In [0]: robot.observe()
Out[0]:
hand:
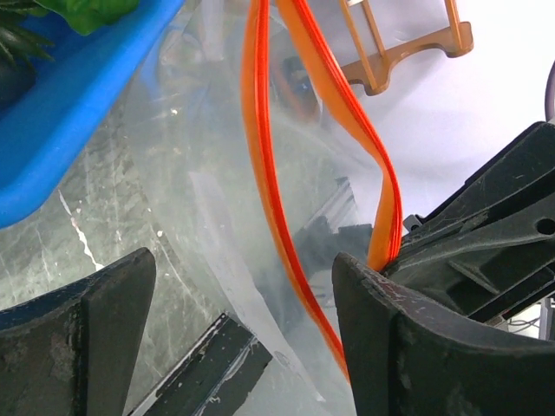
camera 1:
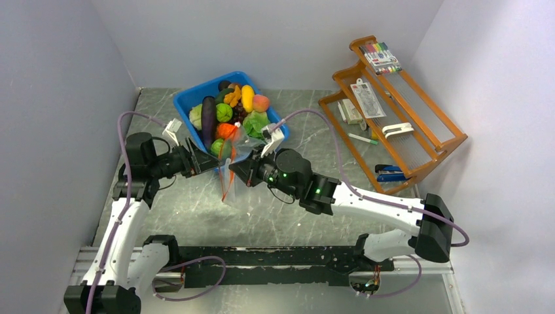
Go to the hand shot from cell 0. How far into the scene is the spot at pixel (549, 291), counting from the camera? 19.9 cm
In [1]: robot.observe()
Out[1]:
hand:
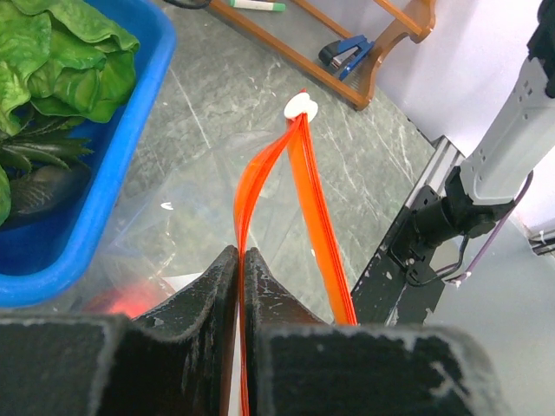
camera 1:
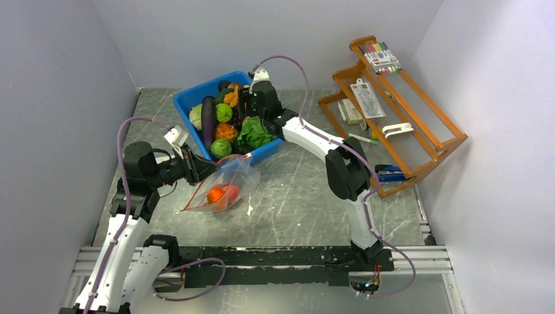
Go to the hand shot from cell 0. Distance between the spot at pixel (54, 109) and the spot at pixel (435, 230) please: 23.1 cm
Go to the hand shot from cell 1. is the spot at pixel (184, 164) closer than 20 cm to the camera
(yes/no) no
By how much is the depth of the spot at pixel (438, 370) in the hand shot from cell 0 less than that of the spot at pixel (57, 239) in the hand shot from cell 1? 26.9 cm
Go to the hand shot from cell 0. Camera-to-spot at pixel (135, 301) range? 12.4 cm
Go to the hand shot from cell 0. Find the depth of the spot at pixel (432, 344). 6.5 cm
